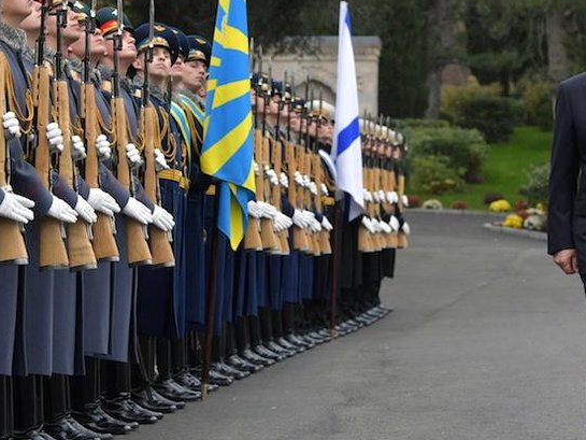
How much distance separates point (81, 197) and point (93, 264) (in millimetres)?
308

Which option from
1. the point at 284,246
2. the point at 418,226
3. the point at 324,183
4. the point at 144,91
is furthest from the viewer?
the point at 418,226

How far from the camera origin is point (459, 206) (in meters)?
71.8

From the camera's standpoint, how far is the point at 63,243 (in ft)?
44.5

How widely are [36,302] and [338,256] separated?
43.9 feet

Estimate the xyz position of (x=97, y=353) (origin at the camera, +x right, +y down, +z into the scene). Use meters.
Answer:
(-0.91, 0.62, 14.95)

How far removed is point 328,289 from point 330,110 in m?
5.19

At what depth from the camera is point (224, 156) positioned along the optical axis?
1852 cm

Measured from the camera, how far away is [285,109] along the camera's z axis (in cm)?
2445

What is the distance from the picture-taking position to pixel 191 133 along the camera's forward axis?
19.0 m

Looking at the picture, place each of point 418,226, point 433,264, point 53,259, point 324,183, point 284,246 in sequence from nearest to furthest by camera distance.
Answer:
1. point 53,259
2. point 284,246
3. point 324,183
4. point 433,264
5. point 418,226

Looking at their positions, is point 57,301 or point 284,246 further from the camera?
point 284,246

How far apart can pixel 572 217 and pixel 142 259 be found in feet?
10.6

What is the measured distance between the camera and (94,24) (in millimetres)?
16210

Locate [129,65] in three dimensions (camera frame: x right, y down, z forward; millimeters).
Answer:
(-887, -841, 17468)

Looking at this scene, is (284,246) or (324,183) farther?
(324,183)

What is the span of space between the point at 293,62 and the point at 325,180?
44528 millimetres

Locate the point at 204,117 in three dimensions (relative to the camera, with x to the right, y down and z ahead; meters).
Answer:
(-0.53, -0.62, 19.45)

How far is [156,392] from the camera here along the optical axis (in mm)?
17637

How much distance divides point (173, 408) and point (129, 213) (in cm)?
194

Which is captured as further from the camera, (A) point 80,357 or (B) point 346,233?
(B) point 346,233

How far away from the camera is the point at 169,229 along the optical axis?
16.2 metres

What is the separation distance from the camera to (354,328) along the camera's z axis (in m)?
28.5
